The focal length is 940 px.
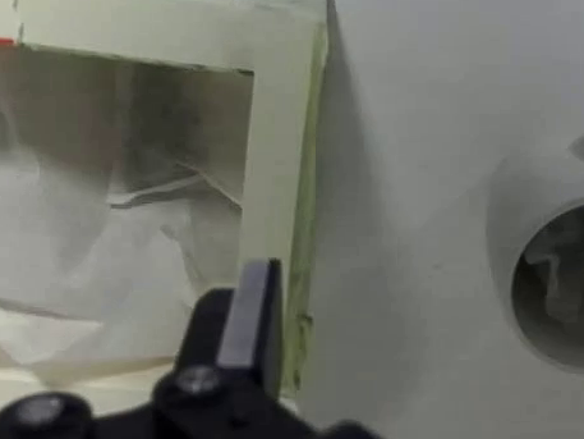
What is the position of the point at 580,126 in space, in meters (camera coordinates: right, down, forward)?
(0.127, -0.041, 0.403)

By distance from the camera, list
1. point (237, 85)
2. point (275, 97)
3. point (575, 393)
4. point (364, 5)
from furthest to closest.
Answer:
point (575, 393) > point (364, 5) > point (237, 85) > point (275, 97)

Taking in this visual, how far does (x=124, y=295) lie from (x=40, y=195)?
2.02 inches

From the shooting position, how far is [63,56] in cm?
33.5

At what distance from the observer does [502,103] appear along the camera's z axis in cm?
40.1

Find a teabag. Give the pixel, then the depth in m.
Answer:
[564,275], 0.376 m

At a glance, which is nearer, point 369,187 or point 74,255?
point 74,255

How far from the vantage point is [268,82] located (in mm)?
273

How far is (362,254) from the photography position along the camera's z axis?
0.43 meters

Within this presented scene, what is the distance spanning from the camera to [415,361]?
17.72 inches

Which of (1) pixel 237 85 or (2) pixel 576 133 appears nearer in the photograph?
(1) pixel 237 85

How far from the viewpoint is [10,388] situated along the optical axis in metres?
0.32

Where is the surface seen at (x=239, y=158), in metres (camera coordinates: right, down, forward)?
(-0.019, -0.022, 0.342)

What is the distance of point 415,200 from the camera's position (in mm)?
420

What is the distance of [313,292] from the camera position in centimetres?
43.9

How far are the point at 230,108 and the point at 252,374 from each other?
0.742 feet

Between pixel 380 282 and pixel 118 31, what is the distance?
20.6cm

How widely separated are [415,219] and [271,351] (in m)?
0.29
